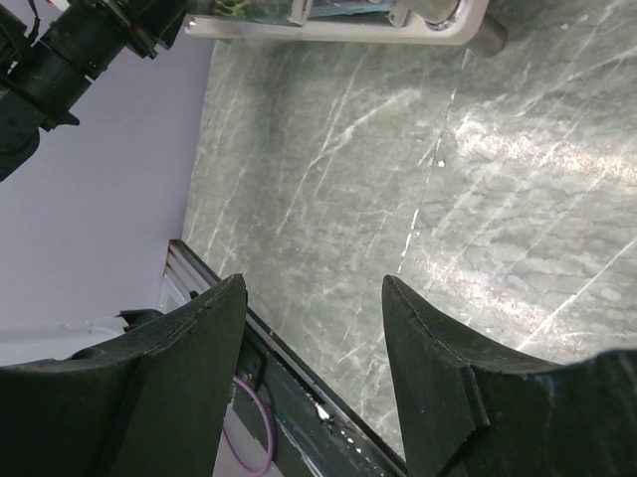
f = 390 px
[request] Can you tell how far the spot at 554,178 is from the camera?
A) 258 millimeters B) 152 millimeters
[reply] A
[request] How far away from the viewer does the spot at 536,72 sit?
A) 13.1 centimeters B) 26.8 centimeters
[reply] B
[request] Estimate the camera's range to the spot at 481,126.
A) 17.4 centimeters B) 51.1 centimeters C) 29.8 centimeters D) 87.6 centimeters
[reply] C
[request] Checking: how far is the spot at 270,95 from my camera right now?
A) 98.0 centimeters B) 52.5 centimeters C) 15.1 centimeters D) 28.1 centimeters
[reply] B
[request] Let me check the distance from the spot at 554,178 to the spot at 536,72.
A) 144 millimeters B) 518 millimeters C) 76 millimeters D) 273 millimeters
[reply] C
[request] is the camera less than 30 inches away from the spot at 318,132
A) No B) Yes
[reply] B
